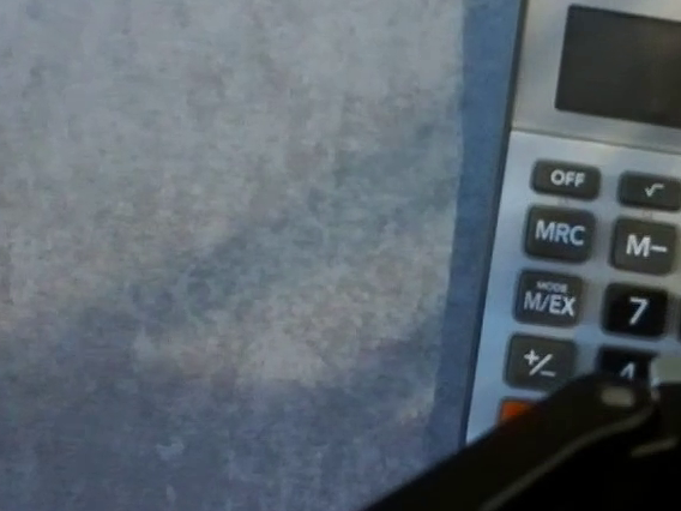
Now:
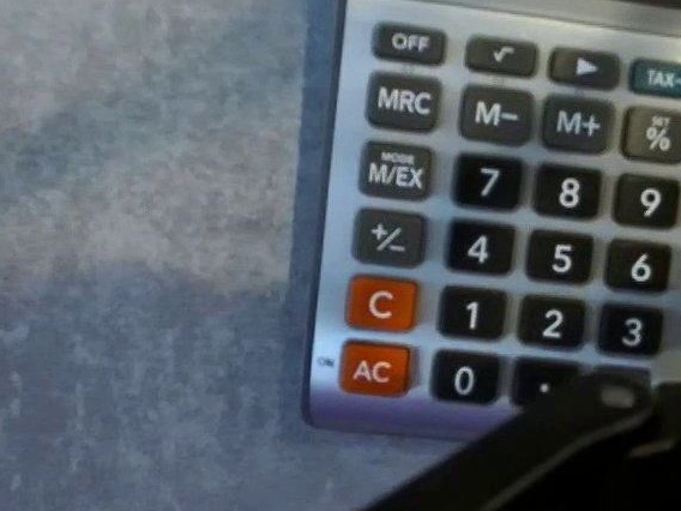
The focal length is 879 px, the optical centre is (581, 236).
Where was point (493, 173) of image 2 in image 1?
[641, 302]
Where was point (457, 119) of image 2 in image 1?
[608, 250]
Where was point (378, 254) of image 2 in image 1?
[529, 379]
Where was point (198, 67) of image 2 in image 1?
[360, 197]
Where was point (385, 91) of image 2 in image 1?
[542, 224]
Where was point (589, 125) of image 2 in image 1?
out of view
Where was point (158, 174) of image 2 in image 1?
[318, 296]
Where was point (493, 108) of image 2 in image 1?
[643, 241]
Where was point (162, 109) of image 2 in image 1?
[325, 235]
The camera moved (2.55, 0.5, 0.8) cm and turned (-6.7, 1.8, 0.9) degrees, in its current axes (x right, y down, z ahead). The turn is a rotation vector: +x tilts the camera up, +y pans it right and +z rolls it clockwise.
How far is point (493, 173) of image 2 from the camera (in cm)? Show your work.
Same point in image 1: (641, 302)
Lens distortion: small
With the camera's turn undone = (641, 302) rotated by (6.7, -1.8, -0.9) degrees = (613, 198)
Shift in x = 613 − 493 = 120 px
Pixels from centre = 613 − 581 = 32 px
Depth = (focal length × move right − pixels from centre × move ahead) ÷ shift = (879 × 2.55 − 32 × 0.8) ÷ 120 = (2241.45 − 25.6) ÷ 120 = 2215.85 ÷ 120 = 18.5 cm
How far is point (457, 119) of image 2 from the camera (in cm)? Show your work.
Same point in image 1: (608, 250)
Lens distortion: small
With the camera's turn undone = (608, 250) rotated by (6.7, -1.8, -0.9) degrees = (580, 147)
Shift in x = 580 − 457 = 123 px
Pixels from centre = 580 − 581 = -1 px
Depth = (focal length × move right − pixels from centre × move ahead) ÷ shift = (879 × 2.55 − (-1) × 0.8) ÷ 123 = (2241.45 − (-0.8)) ÷ 123 = 2242.25 ÷ 123 = 18.2 cm
